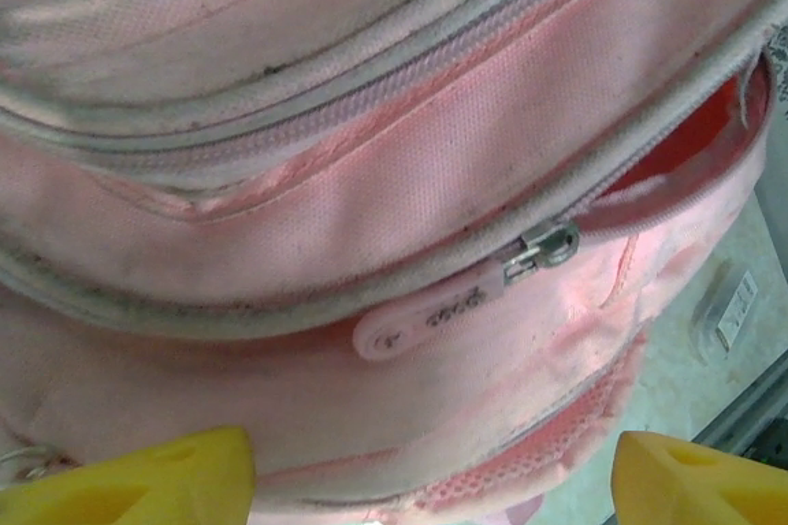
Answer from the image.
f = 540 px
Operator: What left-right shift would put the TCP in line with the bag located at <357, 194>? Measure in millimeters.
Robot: left 13 mm
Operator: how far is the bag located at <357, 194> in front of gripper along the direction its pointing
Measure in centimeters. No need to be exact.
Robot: roughly 2 cm
